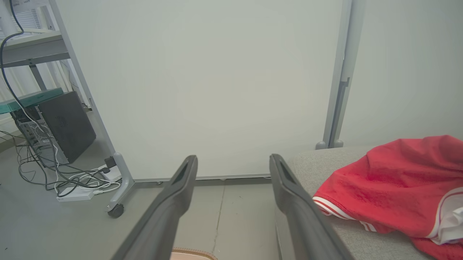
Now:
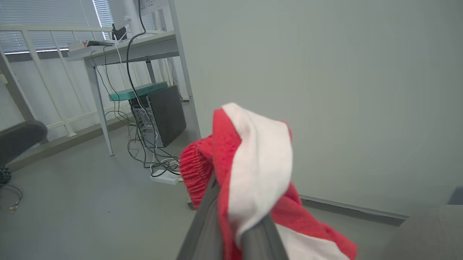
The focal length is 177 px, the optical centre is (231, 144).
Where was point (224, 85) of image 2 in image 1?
[126, 84]
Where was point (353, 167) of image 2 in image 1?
[249, 143]
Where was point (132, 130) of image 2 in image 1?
[23, 150]
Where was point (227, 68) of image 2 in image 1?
[126, 68]
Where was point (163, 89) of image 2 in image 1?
[58, 96]
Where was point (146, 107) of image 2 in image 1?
[37, 119]
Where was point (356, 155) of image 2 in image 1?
[249, 133]
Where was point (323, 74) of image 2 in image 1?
[212, 71]
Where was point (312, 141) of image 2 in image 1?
[216, 127]
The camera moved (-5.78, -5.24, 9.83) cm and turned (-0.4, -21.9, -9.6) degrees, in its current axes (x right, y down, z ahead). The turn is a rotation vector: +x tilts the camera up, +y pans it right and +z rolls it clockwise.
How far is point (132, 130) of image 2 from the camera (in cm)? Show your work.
Match in image 1: (23, 150)
Lens distortion: too large to triangulate
Estimated depth ~ 208.9 cm
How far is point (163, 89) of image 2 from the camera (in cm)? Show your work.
Match in image 1: (58, 96)
Lens distortion: too large to triangulate
Estimated depth ~ 159.3 cm
